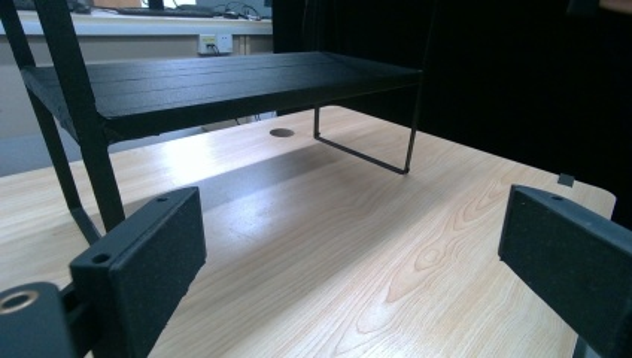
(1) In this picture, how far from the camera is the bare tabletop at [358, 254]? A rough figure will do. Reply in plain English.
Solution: The camera sees the bare tabletop at [358, 254] at a depth of 0.35 m.
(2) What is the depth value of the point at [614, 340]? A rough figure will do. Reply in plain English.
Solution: In camera coordinates, the point at [614, 340] has a depth of 0.07 m.
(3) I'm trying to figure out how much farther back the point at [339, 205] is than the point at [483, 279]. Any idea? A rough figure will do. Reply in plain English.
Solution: The depth gap between the point at [483, 279] and the farther point at [339, 205] is 0.11 m.
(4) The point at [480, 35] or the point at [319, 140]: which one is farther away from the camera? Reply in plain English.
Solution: Ranking the point at [480, 35] and the point at [319, 140] by depth, the farther comes out as the point at [480, 35].
